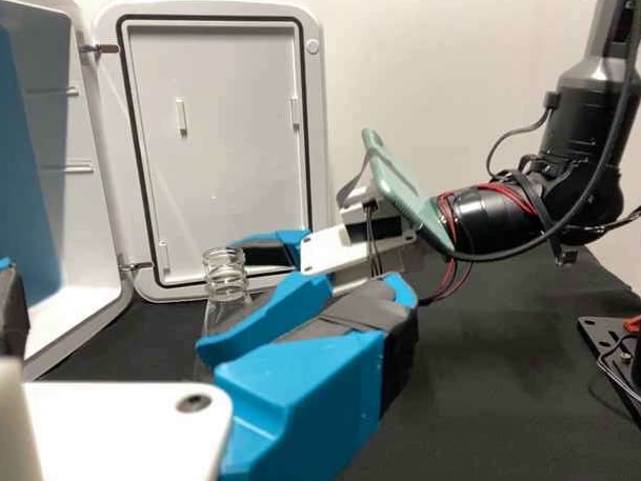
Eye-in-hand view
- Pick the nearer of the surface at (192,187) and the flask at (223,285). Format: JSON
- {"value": "flask at (223,285)"}
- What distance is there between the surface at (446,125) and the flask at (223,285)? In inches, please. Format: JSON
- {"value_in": 19.8}
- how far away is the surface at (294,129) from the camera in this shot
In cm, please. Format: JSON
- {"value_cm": 60.2}
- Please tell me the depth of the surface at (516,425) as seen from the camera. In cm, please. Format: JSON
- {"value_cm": 37.5}
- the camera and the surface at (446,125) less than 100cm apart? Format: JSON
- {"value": true}
